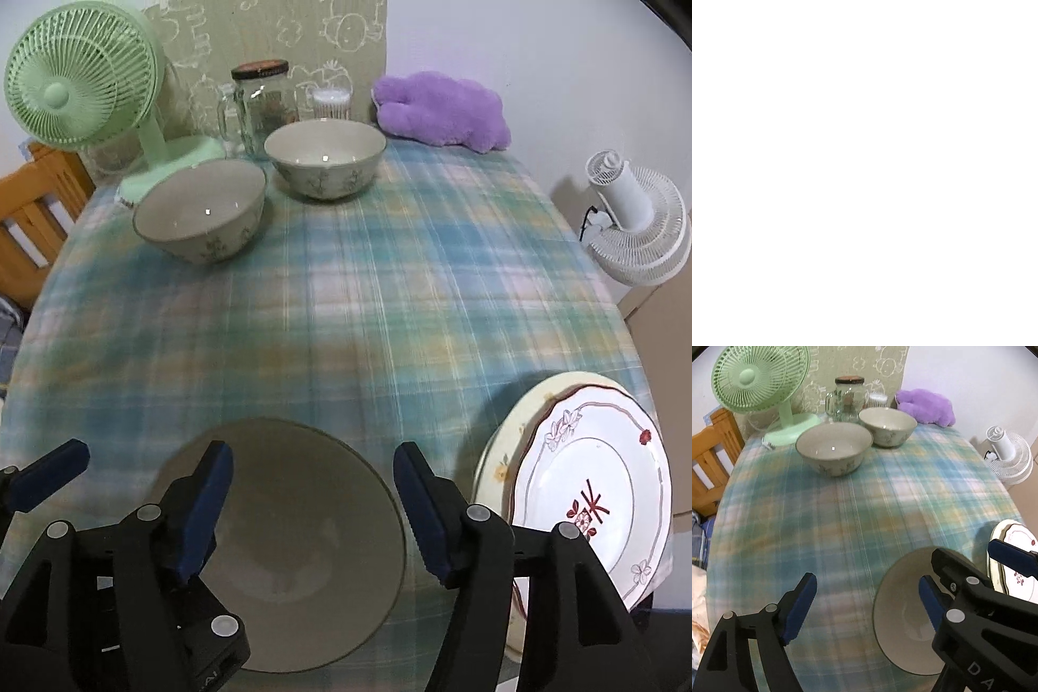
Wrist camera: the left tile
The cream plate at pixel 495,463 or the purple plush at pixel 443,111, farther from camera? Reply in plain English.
Looking at the cream plate at pixel 495,463 and the purple plush at pixel 443,111, the one further back is the purple plush.
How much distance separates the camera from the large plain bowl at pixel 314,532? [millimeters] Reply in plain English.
The range from the camera to the large plain bowl at pixel 314,532 is 129 millimeters.
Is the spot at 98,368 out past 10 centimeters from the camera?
yes
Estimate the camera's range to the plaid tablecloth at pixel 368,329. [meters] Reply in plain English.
From the lens, the plaid tablecloth at pixel 368,329 is about 0.259 meters away.
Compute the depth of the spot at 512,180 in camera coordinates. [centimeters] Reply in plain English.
From the lens, the spot at 512,180 is about 39.6 centimeters away.
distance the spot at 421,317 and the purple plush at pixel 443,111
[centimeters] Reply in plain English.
A straight line from the spot at 421,317 to the purple plush at pixel 443,111 would be 35.3 centimeters long.
